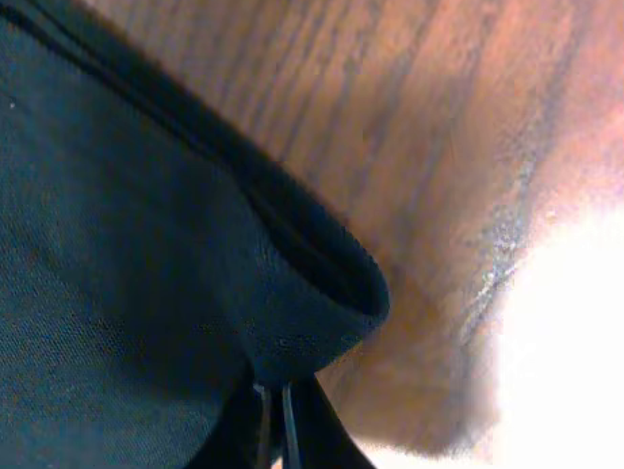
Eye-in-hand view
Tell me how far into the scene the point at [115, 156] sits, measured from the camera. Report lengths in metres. 0.092 metres
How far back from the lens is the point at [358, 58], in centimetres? 8.2 centimetres
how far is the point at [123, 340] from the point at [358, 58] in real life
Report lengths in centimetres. 8.0 centimetres
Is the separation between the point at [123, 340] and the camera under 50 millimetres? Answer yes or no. No
